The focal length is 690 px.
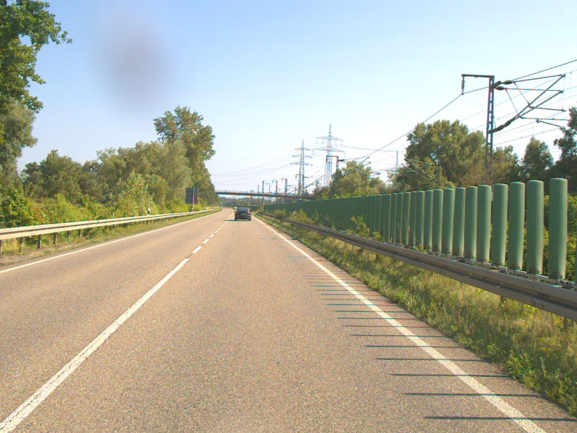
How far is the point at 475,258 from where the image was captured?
1177 cm

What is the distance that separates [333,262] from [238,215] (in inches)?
2217

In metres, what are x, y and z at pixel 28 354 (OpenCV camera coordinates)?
(-2.62, 1.33, 6.85)

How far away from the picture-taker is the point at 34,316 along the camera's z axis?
9167 mm

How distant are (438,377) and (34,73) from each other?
1630 cm

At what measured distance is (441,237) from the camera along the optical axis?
1390 cm

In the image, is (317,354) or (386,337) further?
(386,337)

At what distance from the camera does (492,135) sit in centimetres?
3481

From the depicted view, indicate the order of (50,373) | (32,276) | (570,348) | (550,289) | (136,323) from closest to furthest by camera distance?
(50,373), (570,348), (550,289), (136,323), (32,276)

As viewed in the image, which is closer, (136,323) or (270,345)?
(270,345)

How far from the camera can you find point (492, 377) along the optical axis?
6.36 metres

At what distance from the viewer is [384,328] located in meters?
8.93

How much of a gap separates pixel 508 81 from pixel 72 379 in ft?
104

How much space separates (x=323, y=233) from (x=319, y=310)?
70.1 ft

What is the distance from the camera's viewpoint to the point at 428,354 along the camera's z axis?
726 centimetres

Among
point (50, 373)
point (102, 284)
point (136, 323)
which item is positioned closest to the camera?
point (50, 373)

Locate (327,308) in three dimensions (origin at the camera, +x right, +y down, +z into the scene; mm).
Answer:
(583, 1324, 10514)

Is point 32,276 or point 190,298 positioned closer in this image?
point 190,298

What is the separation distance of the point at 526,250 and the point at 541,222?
60 cm

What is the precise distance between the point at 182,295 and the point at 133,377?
548cm

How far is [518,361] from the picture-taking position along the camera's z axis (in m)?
6.76

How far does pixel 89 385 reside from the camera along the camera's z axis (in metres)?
5.69

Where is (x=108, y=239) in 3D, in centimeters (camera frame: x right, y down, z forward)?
(-796, 95, 3014)
